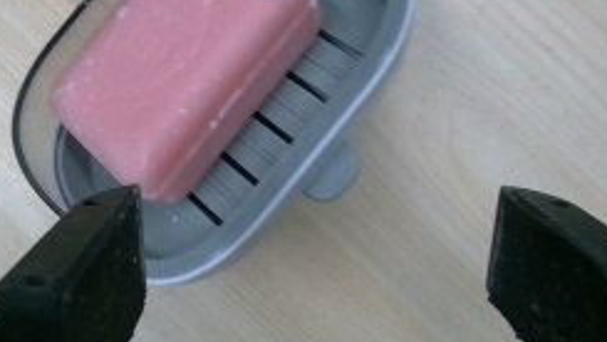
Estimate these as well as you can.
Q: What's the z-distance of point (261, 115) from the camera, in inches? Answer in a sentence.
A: The depth of point (261, 115) is 6.9 inches.
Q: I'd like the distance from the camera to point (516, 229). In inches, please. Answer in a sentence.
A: The depth at point (516, 229) is 3.7 inches.
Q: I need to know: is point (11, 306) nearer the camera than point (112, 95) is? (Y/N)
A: Y
